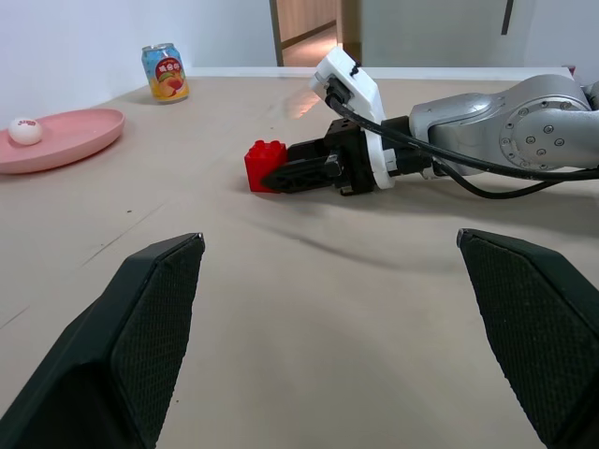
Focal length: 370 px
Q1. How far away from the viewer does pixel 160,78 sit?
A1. 0.66 metres, roughly.

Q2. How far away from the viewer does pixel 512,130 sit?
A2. 0.26 metres, roughly.

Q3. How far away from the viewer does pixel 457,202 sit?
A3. 0.32 metres, roughly.

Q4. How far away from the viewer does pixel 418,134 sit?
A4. 0.29 metres, roughly.

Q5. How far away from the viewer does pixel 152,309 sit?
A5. 0.07 metres, roughly.

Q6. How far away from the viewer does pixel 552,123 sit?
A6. 0.24 metres, roughly.

